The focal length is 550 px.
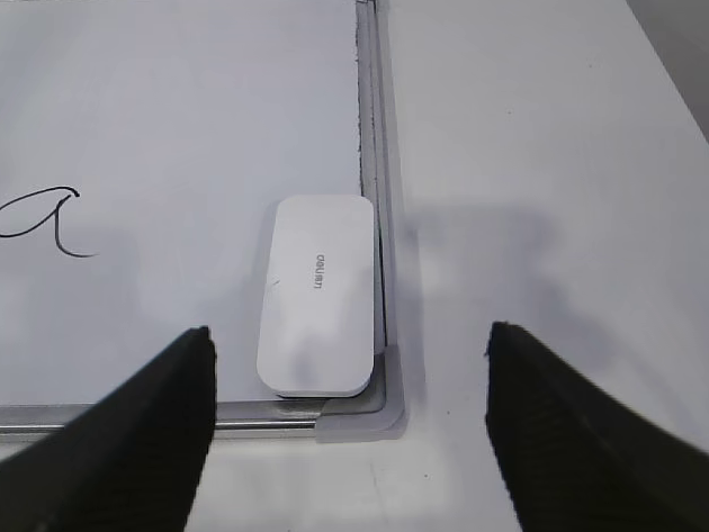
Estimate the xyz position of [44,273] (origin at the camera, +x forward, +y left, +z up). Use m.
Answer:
(0.361, 0.200, -0.005)

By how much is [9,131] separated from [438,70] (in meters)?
0.356

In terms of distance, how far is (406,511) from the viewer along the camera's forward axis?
0.938ft

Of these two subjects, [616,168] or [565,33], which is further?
[565,33]

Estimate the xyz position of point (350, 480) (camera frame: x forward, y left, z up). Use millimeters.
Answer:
(294, 2, -112)

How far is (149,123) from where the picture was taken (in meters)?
0.442

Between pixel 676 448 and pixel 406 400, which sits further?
pixel 406 400

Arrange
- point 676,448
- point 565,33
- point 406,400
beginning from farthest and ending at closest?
point 565,33 → point 406,400 → point 676,448

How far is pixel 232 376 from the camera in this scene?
1.049 feet

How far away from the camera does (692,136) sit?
426mm

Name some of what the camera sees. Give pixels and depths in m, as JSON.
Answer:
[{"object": "white eraser", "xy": [320, 297], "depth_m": 0.306}]

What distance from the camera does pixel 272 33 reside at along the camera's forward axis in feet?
1.669

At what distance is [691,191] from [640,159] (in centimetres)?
4.2

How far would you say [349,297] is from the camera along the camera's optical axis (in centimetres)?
30.6

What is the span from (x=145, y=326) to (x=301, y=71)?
257 millimetres

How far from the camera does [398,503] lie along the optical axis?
28.8 cm

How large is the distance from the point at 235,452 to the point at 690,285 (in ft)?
0.965

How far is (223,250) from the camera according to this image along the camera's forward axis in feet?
1.213
